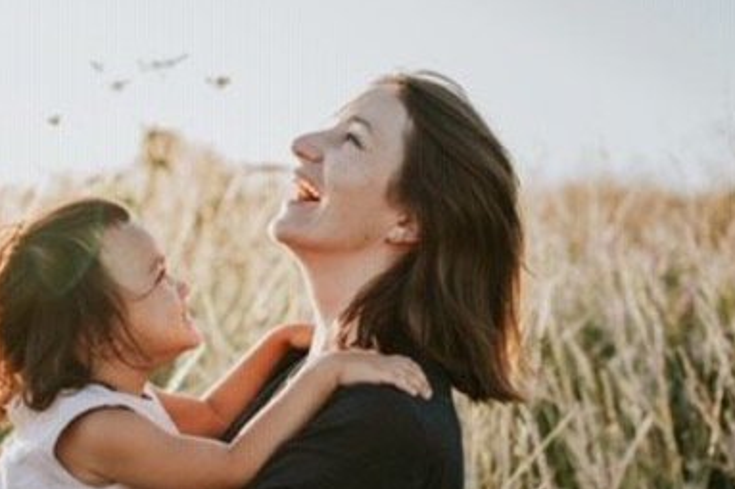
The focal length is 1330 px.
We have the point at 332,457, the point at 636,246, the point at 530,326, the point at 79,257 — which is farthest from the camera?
the point at 636,246

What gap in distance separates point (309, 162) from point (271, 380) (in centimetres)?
39

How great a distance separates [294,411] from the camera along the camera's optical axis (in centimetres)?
172

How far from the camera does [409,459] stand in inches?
65.0

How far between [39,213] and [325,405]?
573 millimetres

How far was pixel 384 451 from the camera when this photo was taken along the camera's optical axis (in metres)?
1.63

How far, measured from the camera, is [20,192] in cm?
431

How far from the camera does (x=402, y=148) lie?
6.64 ft

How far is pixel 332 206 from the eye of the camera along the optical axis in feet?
6.48

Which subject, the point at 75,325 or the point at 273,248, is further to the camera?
the point at 273,248

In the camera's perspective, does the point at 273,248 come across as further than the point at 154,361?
Yes

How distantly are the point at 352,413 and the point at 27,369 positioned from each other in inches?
20.4

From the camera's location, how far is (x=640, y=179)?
26.6 ft

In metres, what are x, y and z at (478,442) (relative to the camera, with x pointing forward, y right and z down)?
(3.02, 0.25, 0.45)

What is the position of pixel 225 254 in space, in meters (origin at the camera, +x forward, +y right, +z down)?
(4.08, -0.44, 0.03)

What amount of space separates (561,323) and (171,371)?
1199 mm

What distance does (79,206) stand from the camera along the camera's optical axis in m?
1.97

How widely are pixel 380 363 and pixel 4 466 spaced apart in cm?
56

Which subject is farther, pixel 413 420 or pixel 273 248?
pixel 273 248

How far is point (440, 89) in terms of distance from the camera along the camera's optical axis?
2086 mm

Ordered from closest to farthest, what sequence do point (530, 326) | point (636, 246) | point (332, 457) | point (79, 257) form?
point (332, 457)
point (79, 257)
point (530, 326)
point (636, 246)

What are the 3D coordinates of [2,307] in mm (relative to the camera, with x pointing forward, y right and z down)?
(1932, -536, 92)

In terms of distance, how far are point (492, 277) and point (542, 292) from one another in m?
1.43
